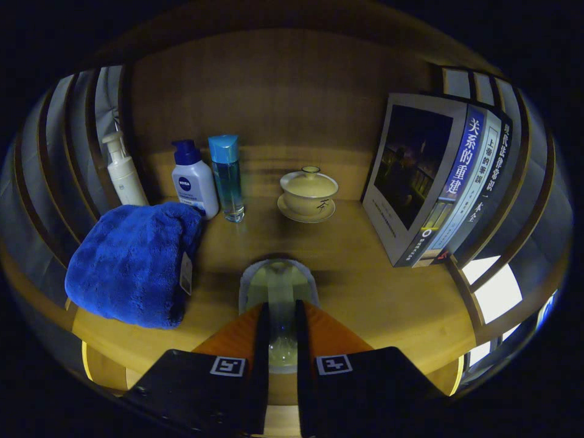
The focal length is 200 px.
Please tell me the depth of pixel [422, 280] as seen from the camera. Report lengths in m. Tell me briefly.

Pixel [422, 280] has a depth from the camera of 0.192 meters.

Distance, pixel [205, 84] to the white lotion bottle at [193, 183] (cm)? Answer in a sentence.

The distance separating pixel [205, 84] and the white lotion bottle at [193, 183] is roughly 19.4 centimeters.

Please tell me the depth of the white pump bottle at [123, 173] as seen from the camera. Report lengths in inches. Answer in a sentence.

Relative to the camera, the white pump bottle at [123, 173] sits at a depth of 8.6 inches.

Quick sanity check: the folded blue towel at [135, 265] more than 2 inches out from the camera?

yes

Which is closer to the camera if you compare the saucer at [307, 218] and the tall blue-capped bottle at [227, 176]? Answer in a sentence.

Looking at the saucer at [307, 218] and the tall blue-capped bottle at [227, 176], the camera sits closer to the tall blue-capped bottle.

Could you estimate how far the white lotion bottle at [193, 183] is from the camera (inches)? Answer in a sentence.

From the viewpoint of this photo, the white lotion bottle at [193, 183] is 9.6 inches away.

